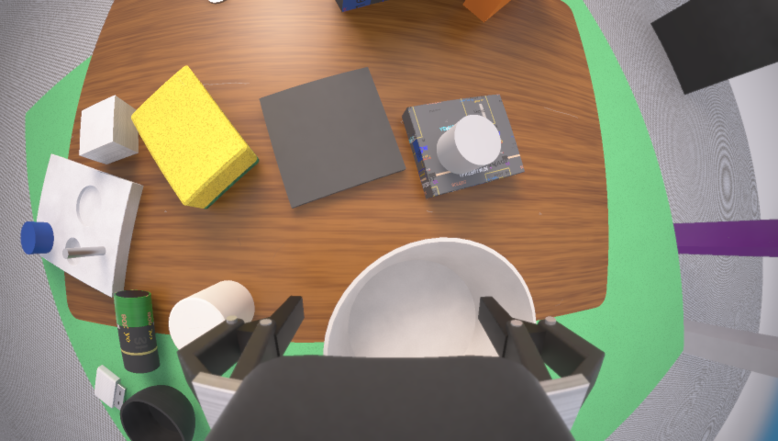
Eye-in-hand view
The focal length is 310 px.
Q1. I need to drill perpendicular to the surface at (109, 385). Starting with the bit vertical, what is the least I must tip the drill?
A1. 2 deg

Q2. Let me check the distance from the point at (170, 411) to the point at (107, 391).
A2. 9.7 cm

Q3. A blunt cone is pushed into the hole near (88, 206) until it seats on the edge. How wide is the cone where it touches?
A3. 3.5 cm

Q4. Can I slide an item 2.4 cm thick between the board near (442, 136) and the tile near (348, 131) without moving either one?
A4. No

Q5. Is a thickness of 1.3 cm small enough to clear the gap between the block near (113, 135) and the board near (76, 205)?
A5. No

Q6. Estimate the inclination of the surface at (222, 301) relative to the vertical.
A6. 0 deg

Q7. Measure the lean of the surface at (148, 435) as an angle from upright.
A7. 7 deg

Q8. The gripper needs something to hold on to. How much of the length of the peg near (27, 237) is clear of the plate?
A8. 2.5 cm

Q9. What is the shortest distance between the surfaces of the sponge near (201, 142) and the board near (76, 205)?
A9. 3.4 cm

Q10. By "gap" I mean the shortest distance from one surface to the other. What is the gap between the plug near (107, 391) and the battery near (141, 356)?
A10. 3.9 cm

